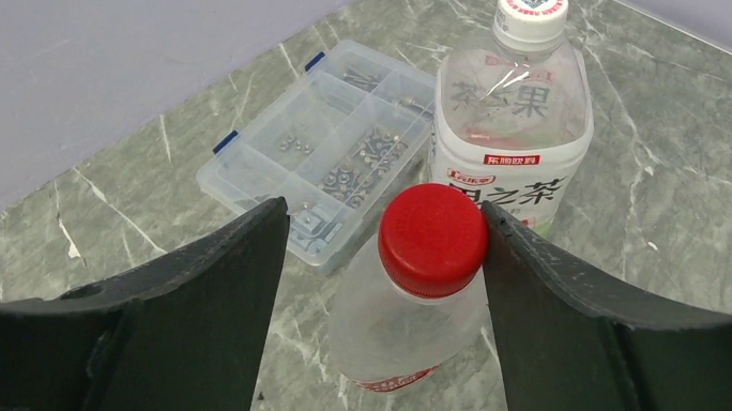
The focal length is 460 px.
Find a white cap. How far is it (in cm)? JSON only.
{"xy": [531, 17], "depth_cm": 18.9}
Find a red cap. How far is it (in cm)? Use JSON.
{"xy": [432, 237], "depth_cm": 12.6}
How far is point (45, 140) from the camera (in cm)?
41.2
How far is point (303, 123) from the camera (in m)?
0.415
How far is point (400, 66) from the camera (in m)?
0.433
